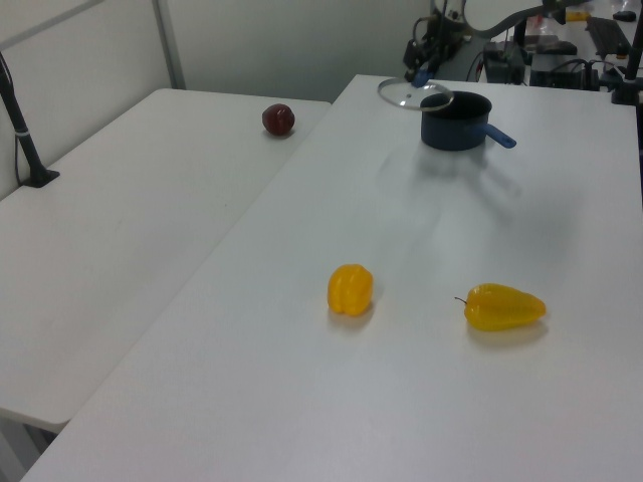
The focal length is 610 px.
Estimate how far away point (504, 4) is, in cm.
100.6
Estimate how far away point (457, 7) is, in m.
1.153
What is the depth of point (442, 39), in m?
1.221
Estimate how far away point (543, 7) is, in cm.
98.1
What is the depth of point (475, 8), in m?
1.032
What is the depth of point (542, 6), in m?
0.981
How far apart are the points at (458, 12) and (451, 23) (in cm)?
3.7
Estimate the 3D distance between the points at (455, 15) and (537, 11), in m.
0.207
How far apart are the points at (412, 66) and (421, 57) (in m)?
0.027
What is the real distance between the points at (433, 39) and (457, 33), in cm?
5.1
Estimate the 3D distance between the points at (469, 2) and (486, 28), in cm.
5.2
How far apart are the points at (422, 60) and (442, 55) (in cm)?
5.0
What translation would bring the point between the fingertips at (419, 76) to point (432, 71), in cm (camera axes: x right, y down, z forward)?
2.9, -1.1, 0.0
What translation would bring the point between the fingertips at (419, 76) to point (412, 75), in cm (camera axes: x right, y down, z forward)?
-2.1, 0.7, -3.4
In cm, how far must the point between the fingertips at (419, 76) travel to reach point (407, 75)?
4.2
